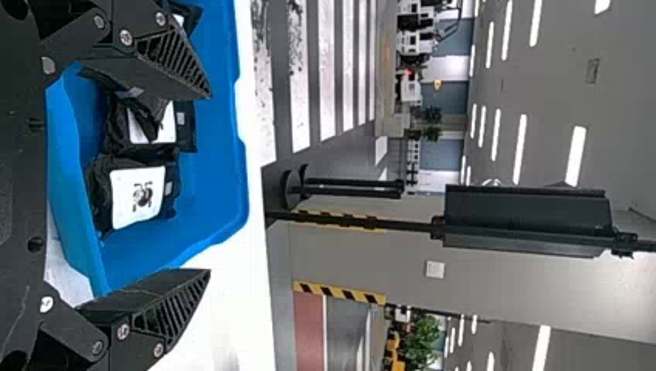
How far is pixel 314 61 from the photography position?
308.2 cm

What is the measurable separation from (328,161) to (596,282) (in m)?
2.542

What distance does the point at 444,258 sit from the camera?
2444 millimetres

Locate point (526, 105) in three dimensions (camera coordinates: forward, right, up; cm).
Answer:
(569.0, 339.5, 134.5)

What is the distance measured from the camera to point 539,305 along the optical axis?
232.0 cm

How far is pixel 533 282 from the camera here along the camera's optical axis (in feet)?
7.537

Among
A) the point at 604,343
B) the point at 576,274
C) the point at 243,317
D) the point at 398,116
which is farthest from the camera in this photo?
the point at 398,116

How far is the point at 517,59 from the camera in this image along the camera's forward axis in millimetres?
6533

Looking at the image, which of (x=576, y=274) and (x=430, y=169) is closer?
(x=576, y=274)

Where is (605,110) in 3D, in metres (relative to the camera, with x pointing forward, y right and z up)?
(3.210, 2.685, 0.716)

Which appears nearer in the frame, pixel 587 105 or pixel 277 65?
pixel 277 65

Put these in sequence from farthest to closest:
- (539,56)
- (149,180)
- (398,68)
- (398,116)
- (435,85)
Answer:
(435,85) → (398,68) → (398,116) → (539,56) → (149,180)

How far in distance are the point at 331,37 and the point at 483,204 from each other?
256.2 centimetres

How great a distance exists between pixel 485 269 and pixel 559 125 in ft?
9.812

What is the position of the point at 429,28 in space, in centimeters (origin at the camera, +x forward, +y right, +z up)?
(920.0, 278.7, 431.2)

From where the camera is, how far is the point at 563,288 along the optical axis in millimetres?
2247

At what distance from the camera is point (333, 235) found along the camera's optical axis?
2667mm

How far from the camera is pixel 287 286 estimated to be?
9.103 ft

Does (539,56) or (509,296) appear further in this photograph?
(539,56)

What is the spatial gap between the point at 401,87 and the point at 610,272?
749.9 cm

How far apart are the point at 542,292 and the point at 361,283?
4.196ft

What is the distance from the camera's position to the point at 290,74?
260.6 centimetres

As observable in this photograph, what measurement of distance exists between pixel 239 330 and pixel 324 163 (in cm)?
304.3
